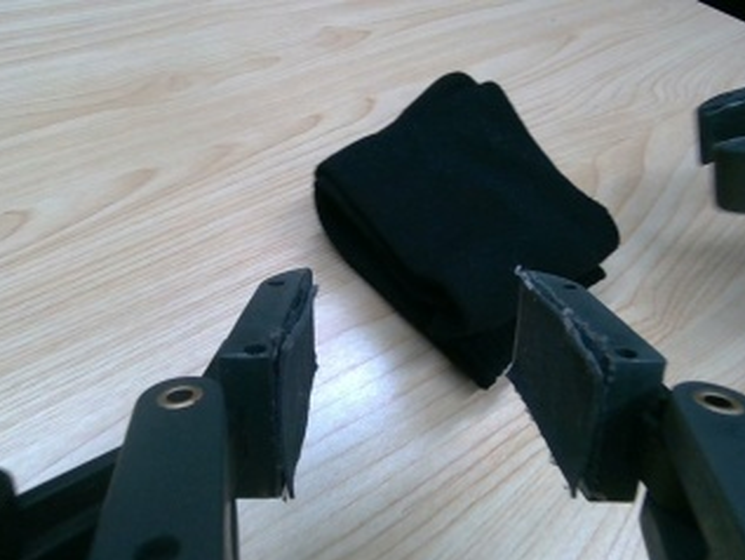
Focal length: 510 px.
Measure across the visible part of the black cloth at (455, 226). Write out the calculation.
Actual span ≈ 8.2 cm
Opposite edges: (383, 295), (536, 149)
Span in the image = √((536 - 383)² + (295 - 149)²) = 211 px
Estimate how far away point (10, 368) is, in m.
0.153
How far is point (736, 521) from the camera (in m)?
0.049
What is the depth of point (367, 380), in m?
0.165
